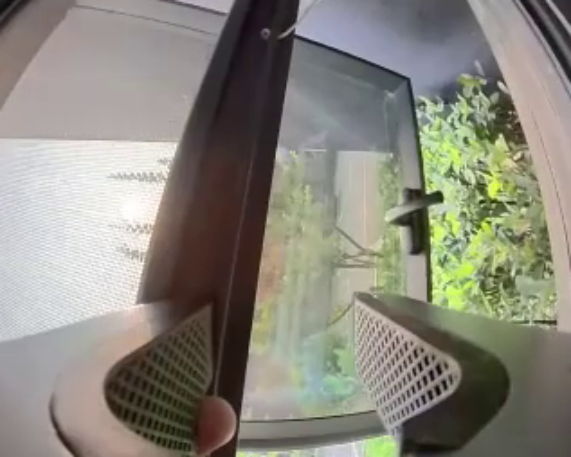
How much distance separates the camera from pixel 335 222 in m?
0.461

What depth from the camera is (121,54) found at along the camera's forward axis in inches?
15.24

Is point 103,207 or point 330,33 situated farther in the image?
point 330,33

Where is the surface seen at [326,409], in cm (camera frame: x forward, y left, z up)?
(39.6, -6.0, -27.8)

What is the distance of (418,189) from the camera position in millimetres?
469

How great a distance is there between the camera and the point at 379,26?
0.476 metres

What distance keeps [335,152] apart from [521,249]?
0.356m

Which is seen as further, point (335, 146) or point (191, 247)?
point (335, 146)

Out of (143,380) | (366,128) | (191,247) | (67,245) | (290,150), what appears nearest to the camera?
(143,380)

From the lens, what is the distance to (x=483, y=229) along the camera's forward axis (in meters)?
0.455

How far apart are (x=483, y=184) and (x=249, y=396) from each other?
53.5cm

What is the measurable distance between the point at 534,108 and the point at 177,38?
58.7 cm

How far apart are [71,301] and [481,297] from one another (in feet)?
2.123

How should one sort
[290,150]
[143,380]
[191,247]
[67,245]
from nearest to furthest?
[143,380] → [191,247] → [67,245] → [290,150]

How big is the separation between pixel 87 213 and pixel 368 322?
0.389 m

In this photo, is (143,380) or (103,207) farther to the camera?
(103,207)

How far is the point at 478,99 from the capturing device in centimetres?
42.8

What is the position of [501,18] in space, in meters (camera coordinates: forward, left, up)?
(0.220, -0.278, 0.248)

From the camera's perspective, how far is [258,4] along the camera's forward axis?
142 mm

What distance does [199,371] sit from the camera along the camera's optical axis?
0.346 feet

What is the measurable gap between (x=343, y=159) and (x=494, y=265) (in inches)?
13.21

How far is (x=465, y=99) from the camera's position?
465mm

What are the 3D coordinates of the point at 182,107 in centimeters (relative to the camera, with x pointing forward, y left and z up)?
(41.1, 17.5, 19.7)
